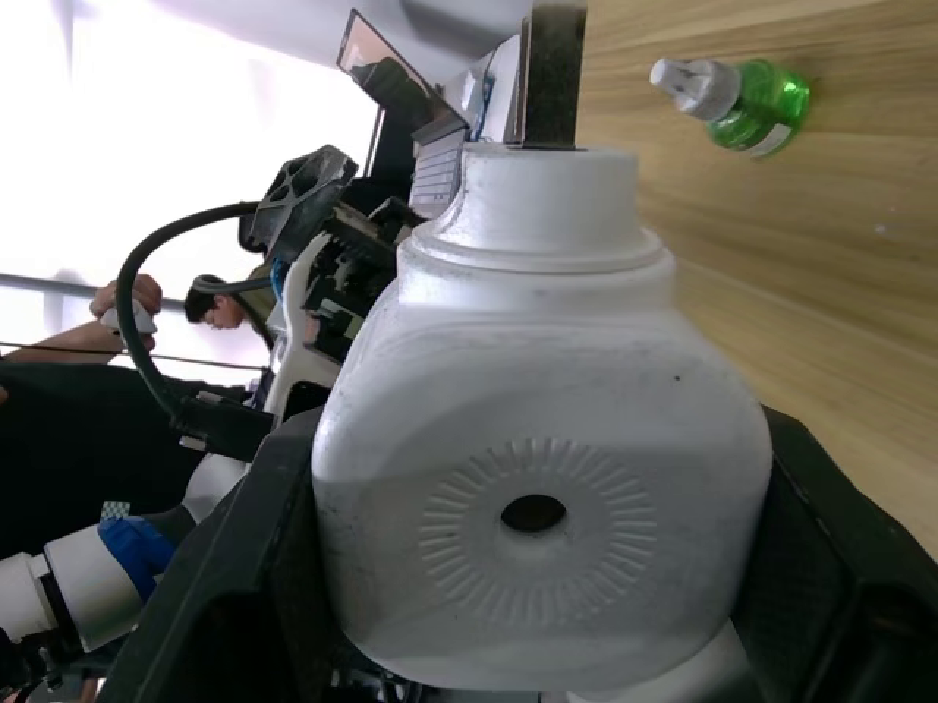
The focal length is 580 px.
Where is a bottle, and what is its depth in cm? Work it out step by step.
Position in the image: (751, 103)
Opposite edges: (649, 76), (803, 121)
Size in pixels = sqrt((803 - 649)^2 + (121 - 76)^2) = 160 px
Real size ≈ 8.2 cm
Distance from the camera = focal length * real size / size in pixels = 580 * 8.2 / 160 = 29.7 cm
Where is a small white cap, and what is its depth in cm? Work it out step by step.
Position in the image: (705, 84)
Opposite edges: (651, 71), (736, 99)
Size in pixels = sqrt((736 - 651)^2 + (99 - 71)^2) = 89 px
Real size ≈ 4.5 cm
Distance from the camera = focal length * real size / size in pixels = 580 * 4.5 / 89 = 29.3 cm
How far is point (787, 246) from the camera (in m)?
0.284
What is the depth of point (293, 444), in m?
0.078
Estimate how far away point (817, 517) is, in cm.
6.2
